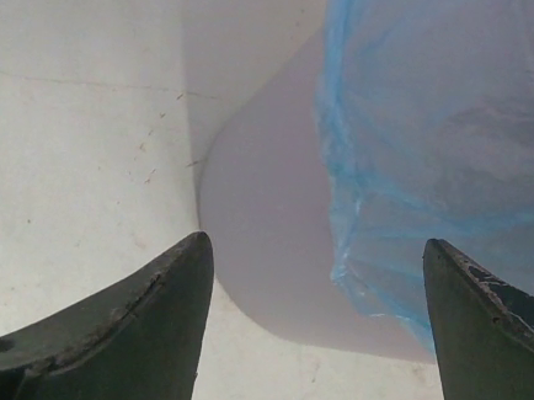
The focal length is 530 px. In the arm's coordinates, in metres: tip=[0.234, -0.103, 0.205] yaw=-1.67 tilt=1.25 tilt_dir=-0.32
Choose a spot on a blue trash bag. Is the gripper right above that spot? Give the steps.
Blue trash bag: at (489, 156)
Spot straight below the gripper: (132, 303)
Offset right in the picture ≈ 0.033 m
Offset up in the picture ≈ 0.022 m
Picture right, in the arm's axes = (cos(yaw), sin(yaw)) = (cos(-1.67), sin(-1.67)) = (-0.099, -0.995)
Picture up, in the arm's axes = (-sin(yaw), cos(yaw)) = (0.995, -0.099)
Move = offset right × picture right + offset up × picture up = 0.033 × (-0.099, -0.995) + 0.022 × (0.995, -0.099) = (0.019, -0.035) m
New position = tip + move = (0.234, -0.103) + (0.019, -0.035) = (0.253, -0.138) m
Distance to move = √(0.019² + (-0.035)²) = 0.040 m
Lined up (within 0.02 m)? 0.040 ≥ 0.02, so no
